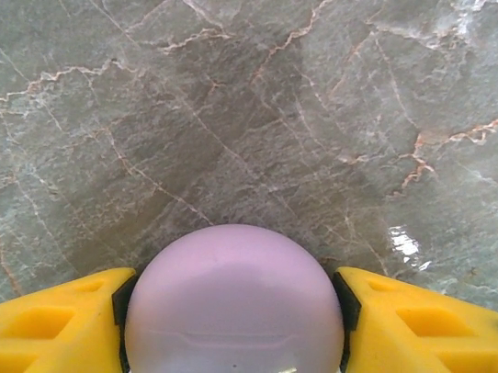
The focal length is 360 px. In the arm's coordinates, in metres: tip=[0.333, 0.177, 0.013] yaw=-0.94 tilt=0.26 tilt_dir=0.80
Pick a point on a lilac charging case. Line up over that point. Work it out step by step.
Lilac charging case: pixel (232, 281)
Where the gripper would land: (235, 284)
Gap right in the image ~ 0.001 m
Gap up in the image ~ 0.012 m
Image right, in the arm's axes = (cos(yaw), sin(yaw)) = (cos(-0.94), sin(-0.94)) = (0.590, -0.808)
Image up, in the arm's axes = (-sin(yaw), cos(yaw)) = (0.808, 0.590)
Move = gap right * image right + gap up * image up = 0.001 * (0.590, -0.808) + 0.012 * (0.808, 0.590) = (0.010, 0.006) m
Goal = tip + move = (0.333, 0.177) + (0.010, 0.006) = (0.343, 0.183) m
Distance to move = sqrt(0.010**2 + 0.006**2) = 0.012 m
Already lined up (within 0.02 m)? 0.012 < 0.02, so yes
